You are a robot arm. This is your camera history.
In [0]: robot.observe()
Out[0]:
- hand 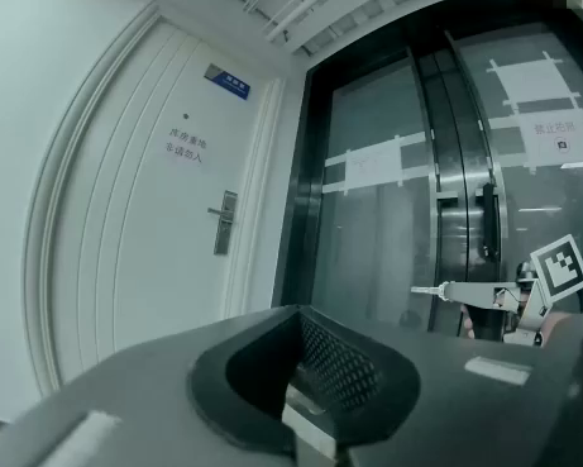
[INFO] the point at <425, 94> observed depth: 68.8 cm
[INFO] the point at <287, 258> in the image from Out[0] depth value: 111.8 cm
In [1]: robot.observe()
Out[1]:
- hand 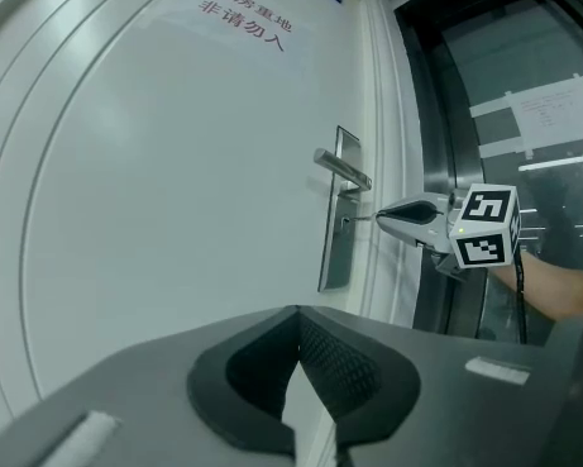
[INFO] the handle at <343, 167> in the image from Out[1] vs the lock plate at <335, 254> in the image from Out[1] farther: The lock plate
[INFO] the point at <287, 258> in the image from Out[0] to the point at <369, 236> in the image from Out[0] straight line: 48.5 cm
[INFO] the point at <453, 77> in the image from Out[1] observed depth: 51.0 cm
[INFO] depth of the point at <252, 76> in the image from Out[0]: 99.0 cm
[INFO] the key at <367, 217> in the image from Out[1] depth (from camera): 36.1 cm
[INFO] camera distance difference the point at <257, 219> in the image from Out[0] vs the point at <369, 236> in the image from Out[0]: 15.1 cm
